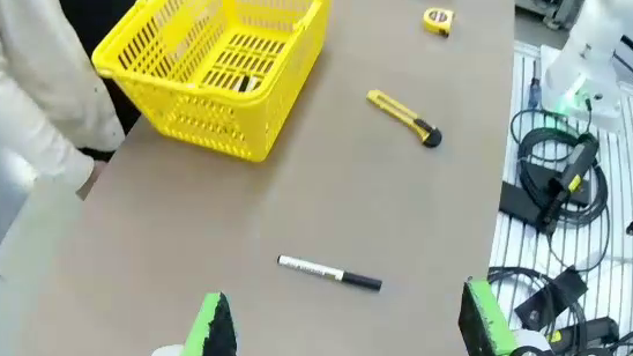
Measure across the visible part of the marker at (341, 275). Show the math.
True size ≈ 13.7 cm
Edge pixels: (277, 259), (380, 286)
Size in the image = √((380 - 277)² + (286 - 259)²) = 106 px
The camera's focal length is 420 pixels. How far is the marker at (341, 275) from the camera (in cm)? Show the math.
Distance = focal length × true size / size in the image = 420 × 13.7 / 106 = 54.3 cm
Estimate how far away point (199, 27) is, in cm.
67.4
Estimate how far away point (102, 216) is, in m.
0.561
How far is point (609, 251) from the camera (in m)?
0.692
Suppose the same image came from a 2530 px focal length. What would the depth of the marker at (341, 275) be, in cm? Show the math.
Distance = focal length × true size / size in the image = 2530 × 13.7 / 106 = 327.0 cm
